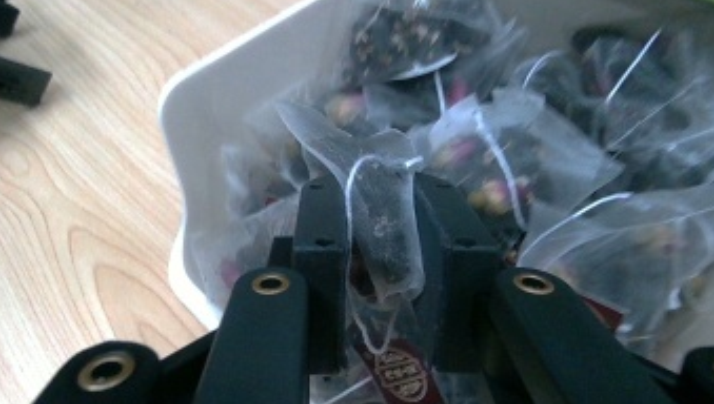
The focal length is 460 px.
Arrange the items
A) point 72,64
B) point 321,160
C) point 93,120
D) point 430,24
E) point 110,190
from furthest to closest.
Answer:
point 72,64
point 93,120
point 110,190
point 430,24
point 321,160

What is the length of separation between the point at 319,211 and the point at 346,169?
0.065 ft

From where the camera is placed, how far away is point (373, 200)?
0.097 metres

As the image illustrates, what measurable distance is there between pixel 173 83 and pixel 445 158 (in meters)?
0.072

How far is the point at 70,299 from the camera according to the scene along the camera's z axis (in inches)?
7.69

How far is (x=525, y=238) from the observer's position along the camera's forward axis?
93 millimetres

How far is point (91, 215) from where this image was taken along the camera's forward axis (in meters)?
0.223

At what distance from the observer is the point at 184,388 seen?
0.063 m

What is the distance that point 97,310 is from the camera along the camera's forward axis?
0.193 meters

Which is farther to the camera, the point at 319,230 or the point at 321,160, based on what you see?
the point at 321,160

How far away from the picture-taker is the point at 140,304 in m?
0.196

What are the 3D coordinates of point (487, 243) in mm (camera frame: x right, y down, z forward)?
(22, 7, 79)

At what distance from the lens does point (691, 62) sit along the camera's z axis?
0.425 feet

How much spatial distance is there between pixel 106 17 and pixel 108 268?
0.753ft

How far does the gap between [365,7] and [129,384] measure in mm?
125

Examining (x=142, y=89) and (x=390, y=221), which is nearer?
(x=390, y=221)

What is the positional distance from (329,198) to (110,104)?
242mm

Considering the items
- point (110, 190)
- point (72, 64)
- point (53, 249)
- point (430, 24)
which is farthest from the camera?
point (72, 64)

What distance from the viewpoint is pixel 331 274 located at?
0.077 meters

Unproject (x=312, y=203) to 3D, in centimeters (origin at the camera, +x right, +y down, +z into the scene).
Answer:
(-0.9, 0.0, 9.1)

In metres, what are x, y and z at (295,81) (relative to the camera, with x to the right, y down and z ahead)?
(-0.020, -0.040, 0.150)

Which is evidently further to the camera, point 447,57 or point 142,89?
point 142,89

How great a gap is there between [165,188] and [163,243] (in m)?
0.035
